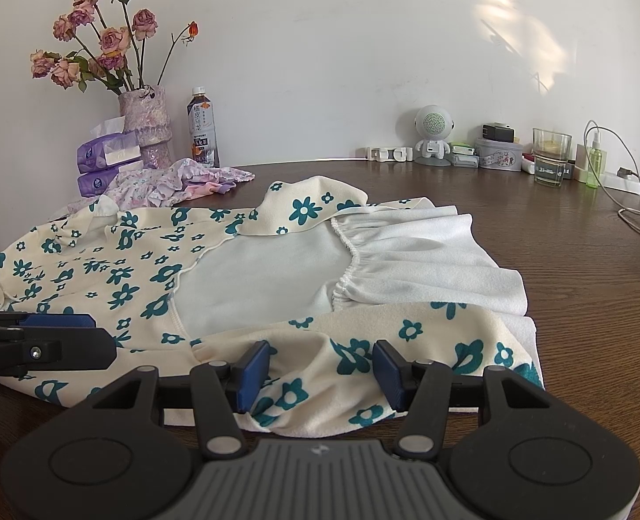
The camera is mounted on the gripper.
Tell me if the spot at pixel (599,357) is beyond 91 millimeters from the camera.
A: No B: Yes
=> B
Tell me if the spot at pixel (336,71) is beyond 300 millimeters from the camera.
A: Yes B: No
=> A
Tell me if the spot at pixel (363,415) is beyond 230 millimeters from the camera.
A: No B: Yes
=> A
